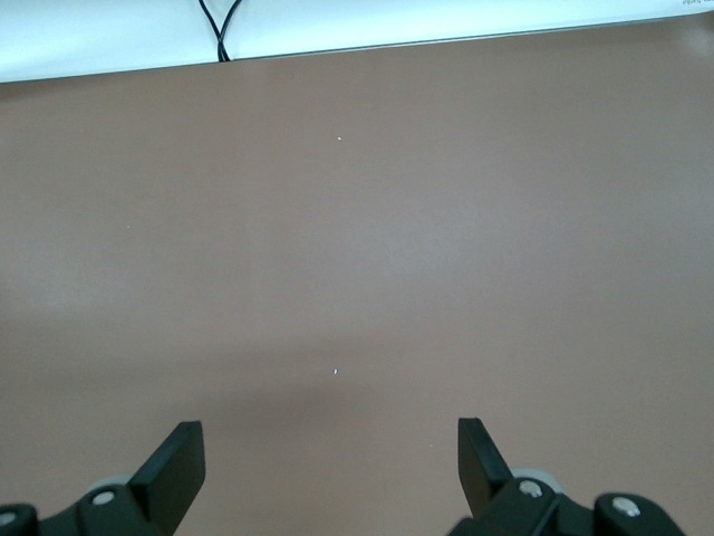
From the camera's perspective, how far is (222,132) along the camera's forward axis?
645 mm

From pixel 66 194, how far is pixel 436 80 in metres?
0.58

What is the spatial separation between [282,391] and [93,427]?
0.933 feet

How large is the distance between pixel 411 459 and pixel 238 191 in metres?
0.47

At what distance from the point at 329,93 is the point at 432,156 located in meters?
0.18

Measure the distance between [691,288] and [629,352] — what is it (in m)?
0.13

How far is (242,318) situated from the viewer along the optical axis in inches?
24.99

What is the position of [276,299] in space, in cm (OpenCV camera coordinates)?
(-12.3, 4.4, 63.6)

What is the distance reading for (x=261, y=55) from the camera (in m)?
0.65

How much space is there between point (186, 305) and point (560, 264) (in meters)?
0.56

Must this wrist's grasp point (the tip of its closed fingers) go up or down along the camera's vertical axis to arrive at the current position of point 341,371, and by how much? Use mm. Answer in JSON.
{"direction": "down", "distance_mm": 89}

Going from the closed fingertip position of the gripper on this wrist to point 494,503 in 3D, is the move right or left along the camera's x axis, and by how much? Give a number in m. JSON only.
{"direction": "right", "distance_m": 0.043}

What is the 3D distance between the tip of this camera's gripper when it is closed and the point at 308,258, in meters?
0.48

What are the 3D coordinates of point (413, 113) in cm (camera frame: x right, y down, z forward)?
(8.0, -23.4, 64.5)

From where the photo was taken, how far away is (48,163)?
0.64m

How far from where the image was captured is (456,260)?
63.7 centimetres

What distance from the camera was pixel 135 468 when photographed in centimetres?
62.5

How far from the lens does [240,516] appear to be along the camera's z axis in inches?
24.55

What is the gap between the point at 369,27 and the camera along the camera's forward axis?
64.7 centimetres

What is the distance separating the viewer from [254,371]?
632mm

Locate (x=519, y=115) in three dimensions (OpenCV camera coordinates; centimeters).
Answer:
(23.9, -23.1, 64.4)

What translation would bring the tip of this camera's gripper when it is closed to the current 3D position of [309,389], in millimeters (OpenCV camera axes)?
(-63, 115, 467)
